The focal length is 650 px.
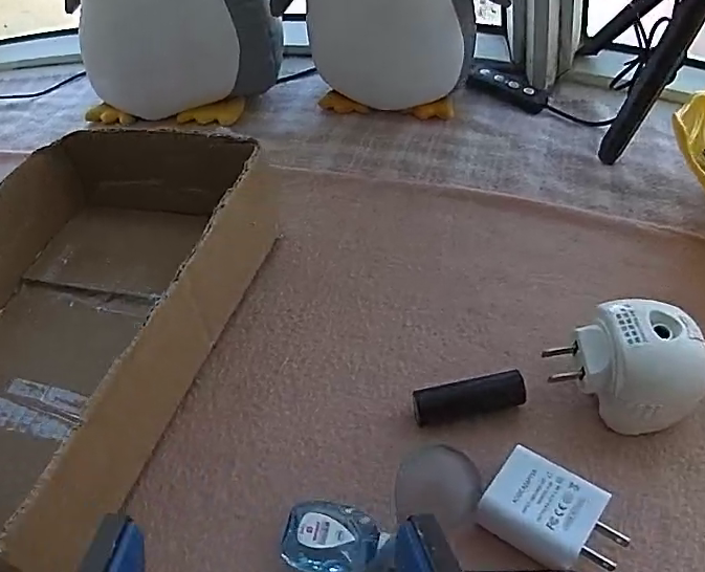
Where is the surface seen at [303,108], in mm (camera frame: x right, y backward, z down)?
(-37, -515, -145)

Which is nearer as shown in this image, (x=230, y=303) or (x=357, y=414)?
(x=357, y=414)

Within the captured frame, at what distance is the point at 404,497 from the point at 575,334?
0.104 m

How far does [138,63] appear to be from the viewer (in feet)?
1.592

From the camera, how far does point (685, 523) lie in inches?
9.77

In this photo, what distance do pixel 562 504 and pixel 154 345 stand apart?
18.5 cm

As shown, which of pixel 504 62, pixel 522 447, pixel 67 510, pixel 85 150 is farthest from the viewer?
pixel 504 62

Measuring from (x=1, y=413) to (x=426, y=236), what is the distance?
0.267 m

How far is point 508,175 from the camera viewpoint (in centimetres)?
42.7

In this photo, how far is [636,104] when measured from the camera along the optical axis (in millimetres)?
404

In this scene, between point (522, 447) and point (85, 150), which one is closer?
point (522, 447)

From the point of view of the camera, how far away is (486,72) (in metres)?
0.509

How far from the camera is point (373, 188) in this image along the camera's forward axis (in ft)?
1.396

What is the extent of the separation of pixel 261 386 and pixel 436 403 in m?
0.090

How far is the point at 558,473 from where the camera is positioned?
249 millimetres

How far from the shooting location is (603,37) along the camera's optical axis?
0.469 m

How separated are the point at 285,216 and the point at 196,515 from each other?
0.206 metres

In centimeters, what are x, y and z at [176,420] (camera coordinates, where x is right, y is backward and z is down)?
(-8.7, -30.9, 6.7)

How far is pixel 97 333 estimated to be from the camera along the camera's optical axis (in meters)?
0.348

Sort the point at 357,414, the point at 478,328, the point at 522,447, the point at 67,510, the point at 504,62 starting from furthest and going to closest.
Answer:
the point at 504,62
the point at 478,328
the point at 357,414
the point at 522,447
the point at 67,510

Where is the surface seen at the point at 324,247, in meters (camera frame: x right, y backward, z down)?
(-0.017, -0.388, -0.023)

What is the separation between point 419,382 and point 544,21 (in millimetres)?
313

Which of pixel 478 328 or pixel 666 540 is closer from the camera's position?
pixel 666 540
